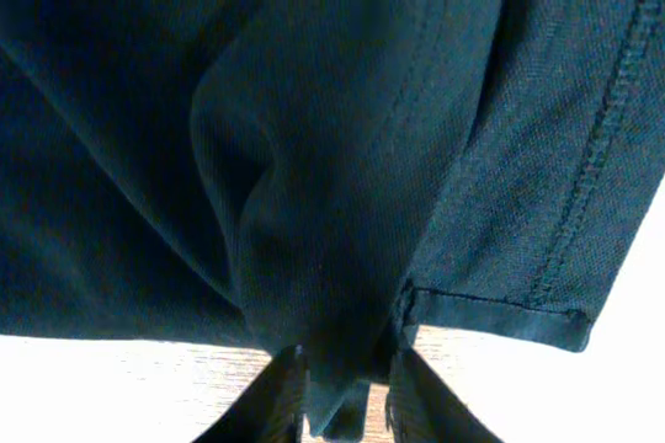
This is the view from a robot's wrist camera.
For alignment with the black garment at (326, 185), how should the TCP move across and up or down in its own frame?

0.4 cm to the left, 4.0 cm up.

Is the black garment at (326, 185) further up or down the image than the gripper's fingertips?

Up.

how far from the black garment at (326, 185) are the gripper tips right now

4.3 cm.

